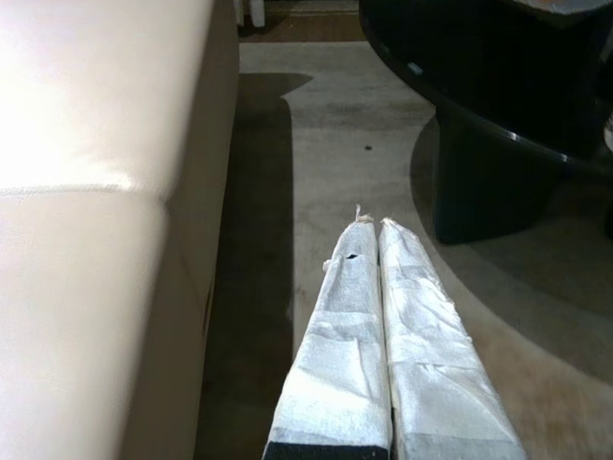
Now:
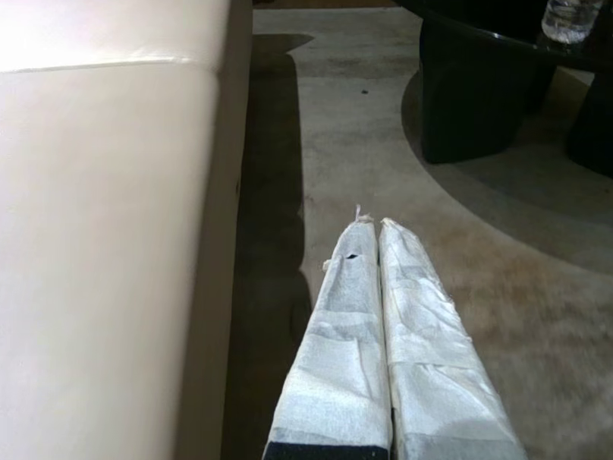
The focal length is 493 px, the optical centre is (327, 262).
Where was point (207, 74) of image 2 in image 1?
[153, 204]
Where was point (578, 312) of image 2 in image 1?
out of view
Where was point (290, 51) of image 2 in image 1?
[286, 95]
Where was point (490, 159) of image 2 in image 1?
[514, 239]
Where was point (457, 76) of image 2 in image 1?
[480, 157]
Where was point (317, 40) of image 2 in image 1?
[316, 81]
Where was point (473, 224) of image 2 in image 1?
[495, 329]
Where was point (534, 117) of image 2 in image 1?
[563, 182]
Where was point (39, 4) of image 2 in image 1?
out of view
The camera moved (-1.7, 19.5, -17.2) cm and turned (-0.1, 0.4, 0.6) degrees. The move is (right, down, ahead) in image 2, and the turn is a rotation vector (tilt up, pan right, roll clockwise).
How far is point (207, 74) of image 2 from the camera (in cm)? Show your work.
In image 1: (153, 204)
Lens distortion: small
With the camera's turn undone = (153, 204) rotated by (0.1, -0.4, -0.6) degrees = (148, 205)
Disparity in y = 205 - 74 = 131 px
Pixels from centre = 205 - 262 = -57 px
Depth = (focal length × move down - pixels from centre × move ahead) / disparity = (493 × 19.5 - (-57) × (-17.2)) / 131 = (9613.5 - 980.4) / 131 = 8633.1 / 131 = 65.9 cm
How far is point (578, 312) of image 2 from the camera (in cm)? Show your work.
In image 1: out of view, so can't triangulate
Depth by eye ≈ 90.0 cm
